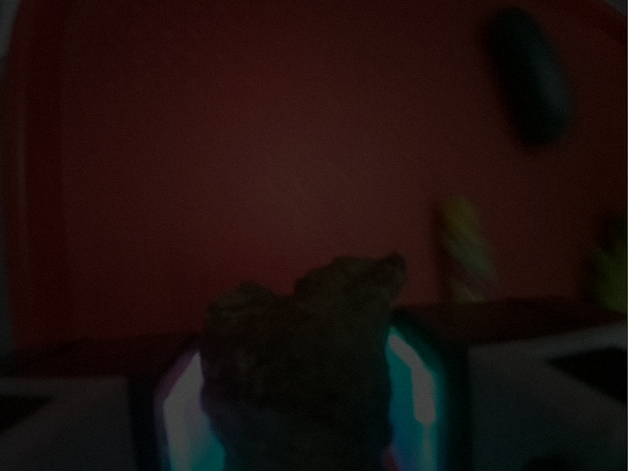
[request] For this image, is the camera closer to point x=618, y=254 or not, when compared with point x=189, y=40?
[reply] No.
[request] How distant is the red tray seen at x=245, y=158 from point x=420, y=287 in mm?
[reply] Approx. 101 mm.
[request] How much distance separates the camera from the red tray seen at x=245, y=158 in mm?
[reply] Approx. 139 mm.
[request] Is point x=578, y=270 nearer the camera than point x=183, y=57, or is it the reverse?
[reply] Point x=183, y=57.
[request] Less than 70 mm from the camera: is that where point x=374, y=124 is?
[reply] No.
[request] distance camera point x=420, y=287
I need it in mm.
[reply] Approx. 155 mm.
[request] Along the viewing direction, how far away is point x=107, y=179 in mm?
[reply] Approx. 130 mm.
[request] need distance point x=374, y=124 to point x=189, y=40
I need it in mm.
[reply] Approx. 87 mm.
